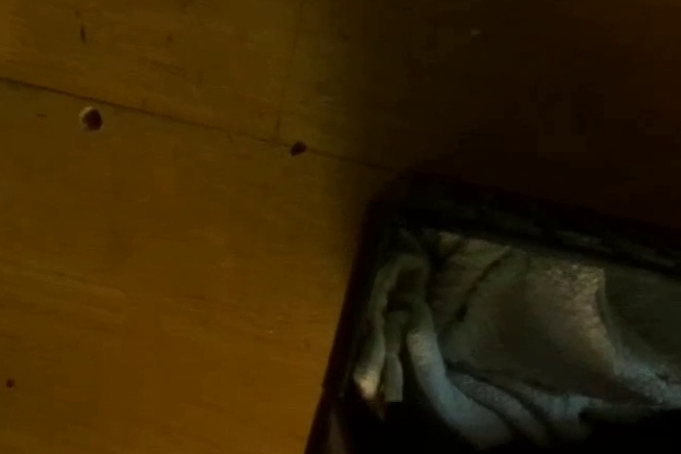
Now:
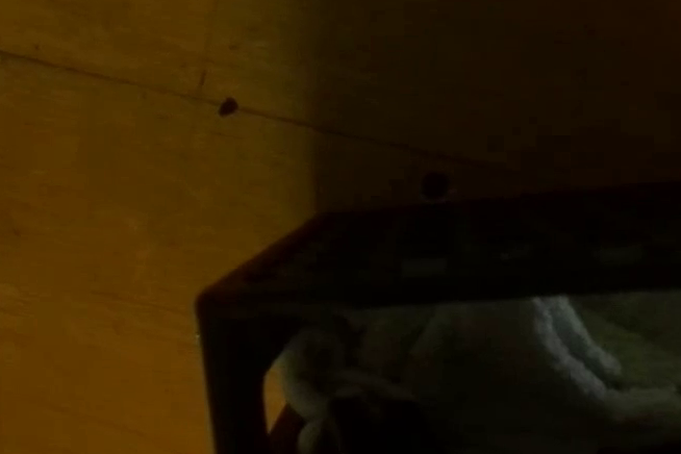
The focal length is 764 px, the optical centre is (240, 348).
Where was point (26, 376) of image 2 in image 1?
[130, 363]
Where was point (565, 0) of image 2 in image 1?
[570, 66]
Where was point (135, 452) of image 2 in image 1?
[218, 425]
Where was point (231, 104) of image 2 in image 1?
[301, 146]
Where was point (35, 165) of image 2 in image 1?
[141, 193]
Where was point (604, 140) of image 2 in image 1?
[601, 175]
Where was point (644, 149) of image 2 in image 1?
[634, 183]
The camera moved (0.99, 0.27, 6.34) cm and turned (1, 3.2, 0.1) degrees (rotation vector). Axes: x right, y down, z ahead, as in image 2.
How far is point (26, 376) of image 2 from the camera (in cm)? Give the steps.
In image 1: (130, 363)
Lens distortion: small
Corrected for the turn = (130, 363) rotated by (-1, -3.2, -0.1) degrees = (86, 377)
Shift in x = 86 - 26 = 60 px
Pixels from centre = 86 - 240 = -154 px
Depth = (focal length × move right - pixels from centre × move ahead) / shift = (764 × 0.99 - (-154) × 6.34) / 60 = (756.36 - (-976.36)) / 60 = 1732.72 / 60 = 28.9 cm
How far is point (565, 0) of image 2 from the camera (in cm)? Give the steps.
In image 1: (570, 66)
Lens distortion: small
Corrected for the turn = (570, 66) rotated by (-1, -3.2, -0.1) degrees = (518, 87)
Shift in y = 87 - 0 = 87 px
Pixels from centre = 87 - 348 = -261 px
Depth = (focal length × move down - pixels from centre × move ahead) / shift = (764 × 0.27 - (-261) × 6.34) / 87 = (206.28 - (-1654.74)) / 87 = 1861.02 / 87 = 21.4 cm
